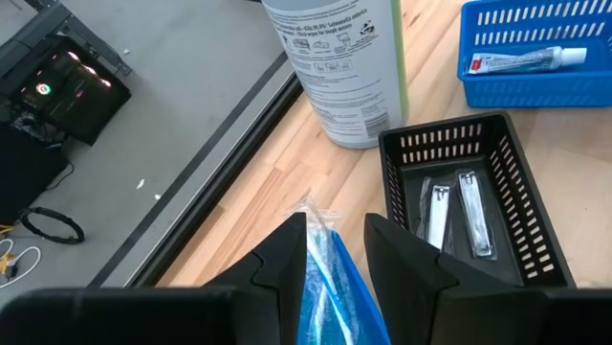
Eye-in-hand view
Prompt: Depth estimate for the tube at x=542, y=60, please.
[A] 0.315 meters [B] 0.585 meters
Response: [A] 0.315 meters

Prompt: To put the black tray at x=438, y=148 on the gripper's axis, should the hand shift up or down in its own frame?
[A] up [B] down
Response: [B] down

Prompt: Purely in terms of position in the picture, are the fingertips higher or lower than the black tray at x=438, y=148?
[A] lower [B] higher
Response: [A] lower

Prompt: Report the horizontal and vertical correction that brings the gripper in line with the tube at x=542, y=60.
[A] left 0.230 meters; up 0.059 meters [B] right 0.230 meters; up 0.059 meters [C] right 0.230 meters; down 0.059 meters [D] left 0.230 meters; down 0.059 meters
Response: [B] right 0.230 meters; up 0.059 meters

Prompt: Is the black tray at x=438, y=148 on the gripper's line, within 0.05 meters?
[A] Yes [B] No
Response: [B] No

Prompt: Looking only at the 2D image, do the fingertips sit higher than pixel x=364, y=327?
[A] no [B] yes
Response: [B] yes

